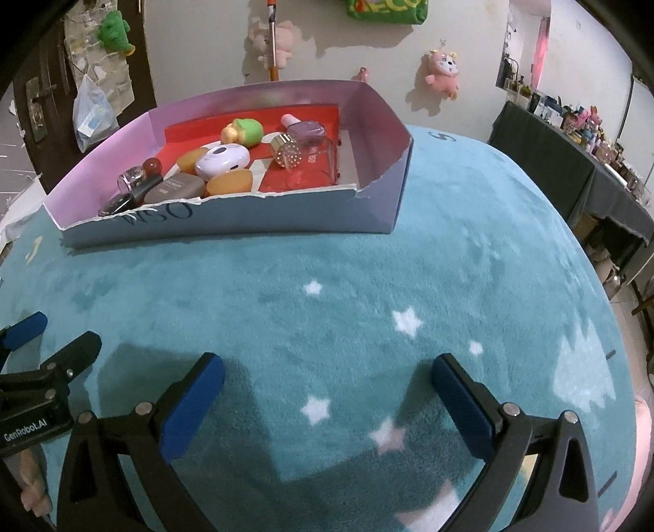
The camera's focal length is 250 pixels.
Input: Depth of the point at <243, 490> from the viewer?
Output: 0.075 meters
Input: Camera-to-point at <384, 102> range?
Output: 0.159 meters
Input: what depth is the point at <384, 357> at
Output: 0.114 meters
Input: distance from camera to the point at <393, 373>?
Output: 0.109 meters
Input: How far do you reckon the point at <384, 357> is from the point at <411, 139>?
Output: 0.110 meters
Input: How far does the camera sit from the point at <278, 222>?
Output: 0.149 meters
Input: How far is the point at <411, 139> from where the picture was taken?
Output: 0.108 meters
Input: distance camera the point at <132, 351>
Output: 0.109 meters
